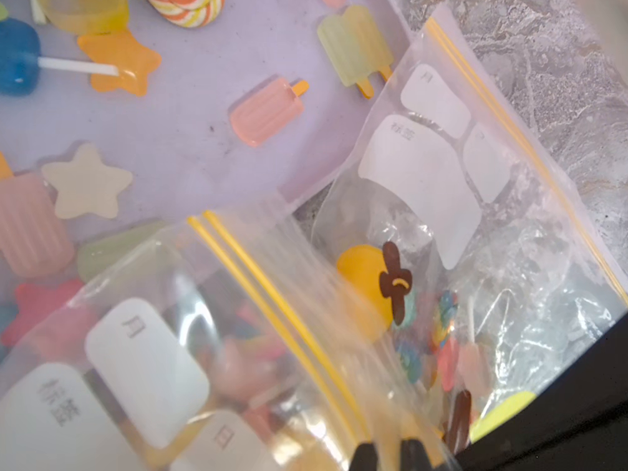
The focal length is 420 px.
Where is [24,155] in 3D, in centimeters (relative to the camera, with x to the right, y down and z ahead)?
(-8.1, -2.2, 13.8)

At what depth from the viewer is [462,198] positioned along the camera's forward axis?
0.148 m

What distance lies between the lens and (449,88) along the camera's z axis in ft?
0.508

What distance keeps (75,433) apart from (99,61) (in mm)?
104

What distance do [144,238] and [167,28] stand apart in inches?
2.74

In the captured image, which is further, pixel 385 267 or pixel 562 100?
pixel 562 100

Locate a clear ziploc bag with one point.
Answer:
[134,411]

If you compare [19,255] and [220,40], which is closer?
[19,255]

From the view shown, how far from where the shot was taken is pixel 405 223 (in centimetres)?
13.5

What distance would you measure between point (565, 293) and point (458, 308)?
2.13 inches

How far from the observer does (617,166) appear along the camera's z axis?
0.260 metres

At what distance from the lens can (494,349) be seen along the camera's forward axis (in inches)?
7.41

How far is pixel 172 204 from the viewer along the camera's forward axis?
0.152 metres

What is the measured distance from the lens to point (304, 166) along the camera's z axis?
0.171m

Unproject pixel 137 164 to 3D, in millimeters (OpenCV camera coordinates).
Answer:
(-55, -22, 149)

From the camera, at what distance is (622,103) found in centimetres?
27.1

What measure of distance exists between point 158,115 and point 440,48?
4.18 inches

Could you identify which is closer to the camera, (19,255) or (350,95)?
(19,255)
